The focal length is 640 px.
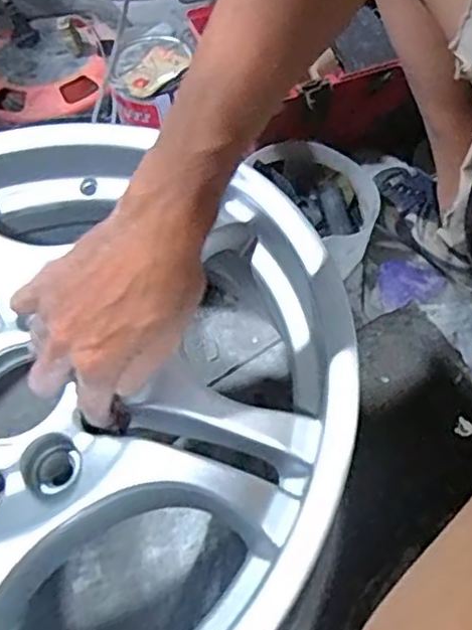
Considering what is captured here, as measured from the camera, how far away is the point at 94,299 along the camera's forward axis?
0.39 metres

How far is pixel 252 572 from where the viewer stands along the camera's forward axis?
0.43 m

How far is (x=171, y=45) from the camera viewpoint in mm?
731

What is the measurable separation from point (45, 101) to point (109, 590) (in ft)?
1.68

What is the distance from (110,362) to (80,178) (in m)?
0.25

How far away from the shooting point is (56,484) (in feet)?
1.56

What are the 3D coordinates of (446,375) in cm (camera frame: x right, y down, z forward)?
(21.2, 5.8, 64.7)

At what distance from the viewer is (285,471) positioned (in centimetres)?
45.8

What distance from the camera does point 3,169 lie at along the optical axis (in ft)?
1.92

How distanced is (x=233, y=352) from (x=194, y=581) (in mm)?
204

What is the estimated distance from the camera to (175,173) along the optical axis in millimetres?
363

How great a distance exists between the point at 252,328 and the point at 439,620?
477 millimetres

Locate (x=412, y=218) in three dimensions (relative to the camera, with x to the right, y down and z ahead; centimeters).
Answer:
(19.3, -10.5, 67.7)

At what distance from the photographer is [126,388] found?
42.9 centimetres

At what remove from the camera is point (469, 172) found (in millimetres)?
585

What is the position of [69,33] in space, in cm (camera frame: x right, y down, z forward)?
(-20.0, -33.9, 75.3)

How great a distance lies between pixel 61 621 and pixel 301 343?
0.29 metres
